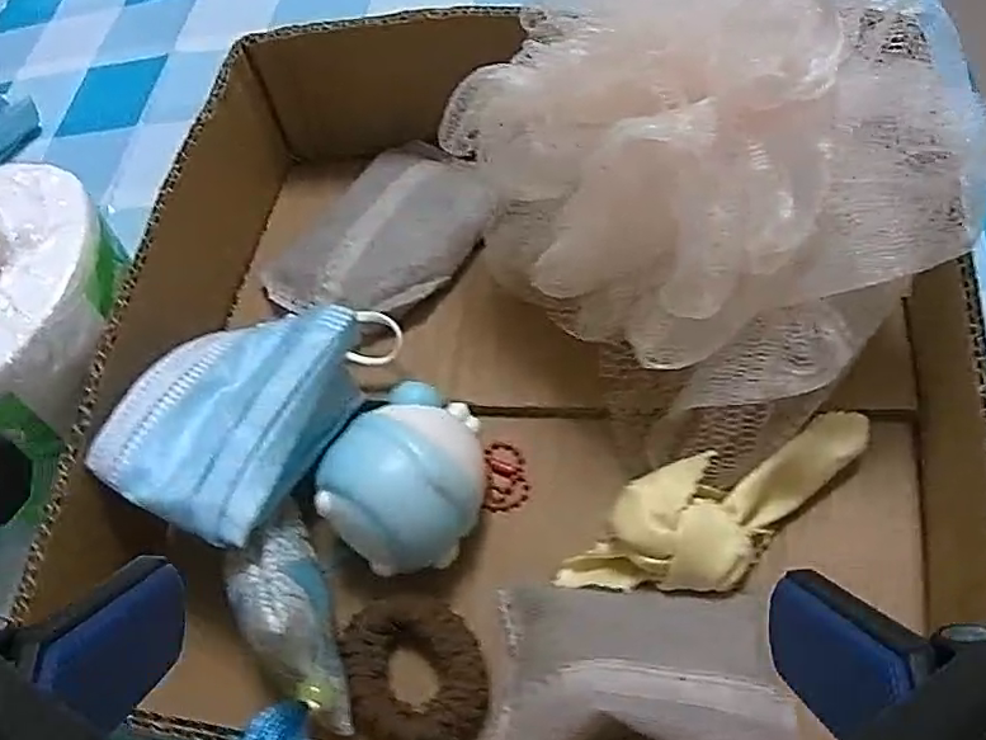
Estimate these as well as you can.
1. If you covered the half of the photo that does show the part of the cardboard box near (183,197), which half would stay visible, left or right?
Right
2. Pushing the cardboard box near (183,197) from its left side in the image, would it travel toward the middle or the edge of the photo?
The middle
